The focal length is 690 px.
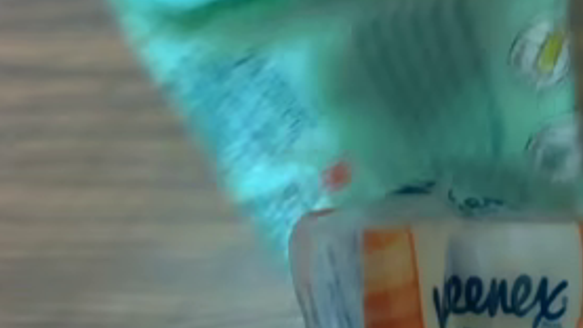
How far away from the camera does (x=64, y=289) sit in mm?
179

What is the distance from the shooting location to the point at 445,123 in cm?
11.1

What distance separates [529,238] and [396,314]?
0.020 m

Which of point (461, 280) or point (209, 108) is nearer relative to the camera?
point (461, 280)

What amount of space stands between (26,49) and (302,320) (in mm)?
88

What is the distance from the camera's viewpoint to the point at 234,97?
0.394 ft

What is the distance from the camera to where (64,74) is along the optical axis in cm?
15.1

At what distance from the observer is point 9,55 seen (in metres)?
0.150

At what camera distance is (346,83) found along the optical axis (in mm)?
112

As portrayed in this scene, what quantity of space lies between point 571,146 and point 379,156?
0.033 meters

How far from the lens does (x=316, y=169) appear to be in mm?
122

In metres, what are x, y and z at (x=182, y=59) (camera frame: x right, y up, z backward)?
(-0.017, 0.017, -0.119)

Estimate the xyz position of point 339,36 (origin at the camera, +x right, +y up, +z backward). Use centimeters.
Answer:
(0.8, 2.0, -10.9)

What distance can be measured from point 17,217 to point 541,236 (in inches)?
4.96

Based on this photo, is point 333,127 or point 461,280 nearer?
point 461,280

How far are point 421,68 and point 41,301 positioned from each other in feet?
0.397

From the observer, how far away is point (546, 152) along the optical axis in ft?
0.365

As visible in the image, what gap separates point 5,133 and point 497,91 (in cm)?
10.6

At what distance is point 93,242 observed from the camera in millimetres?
171

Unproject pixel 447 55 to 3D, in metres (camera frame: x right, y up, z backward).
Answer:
(0.025, 0.017, -0.107)
